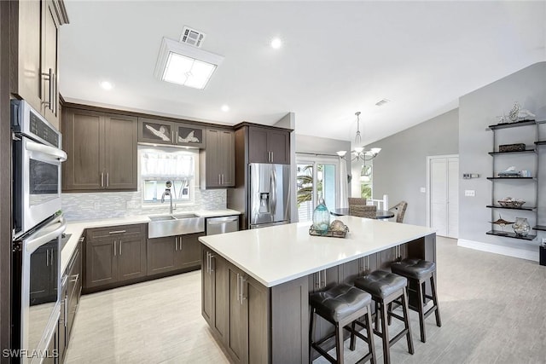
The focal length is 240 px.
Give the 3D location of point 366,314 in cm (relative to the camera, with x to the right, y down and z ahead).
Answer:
(67, 96, 172)

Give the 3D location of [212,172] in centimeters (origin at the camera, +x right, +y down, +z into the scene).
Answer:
(-104, -16, 414)

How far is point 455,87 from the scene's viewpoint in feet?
15.2

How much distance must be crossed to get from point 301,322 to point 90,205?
3.42 m

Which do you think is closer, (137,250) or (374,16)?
(374,16)

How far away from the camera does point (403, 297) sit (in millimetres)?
2029

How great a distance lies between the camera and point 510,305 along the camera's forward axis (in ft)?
8.87

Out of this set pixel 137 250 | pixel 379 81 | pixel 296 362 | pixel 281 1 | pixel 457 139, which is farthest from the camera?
pixel 457 139

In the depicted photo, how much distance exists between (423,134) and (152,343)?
7.10 metres

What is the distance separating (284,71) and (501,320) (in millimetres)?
3755

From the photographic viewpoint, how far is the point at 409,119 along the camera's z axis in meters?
6.01

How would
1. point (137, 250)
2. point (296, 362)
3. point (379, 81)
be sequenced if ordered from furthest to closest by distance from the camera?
point (379, 81) > point (137, 250) > point (296, 362)

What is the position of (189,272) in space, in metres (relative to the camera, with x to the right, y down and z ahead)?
(-1.30, 1.41, 3.73)

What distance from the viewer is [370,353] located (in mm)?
1708

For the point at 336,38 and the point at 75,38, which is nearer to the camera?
the point at 75,38

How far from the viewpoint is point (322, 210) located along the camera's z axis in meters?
2.30

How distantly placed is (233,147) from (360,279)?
3101mm

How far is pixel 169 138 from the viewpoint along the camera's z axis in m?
3.74

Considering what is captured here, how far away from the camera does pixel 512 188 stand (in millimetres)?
4434

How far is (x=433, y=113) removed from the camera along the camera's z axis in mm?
5910

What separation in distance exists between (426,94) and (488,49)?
116 cm

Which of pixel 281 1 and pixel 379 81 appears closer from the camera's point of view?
pixel 281 1

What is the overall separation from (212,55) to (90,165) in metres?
2.16
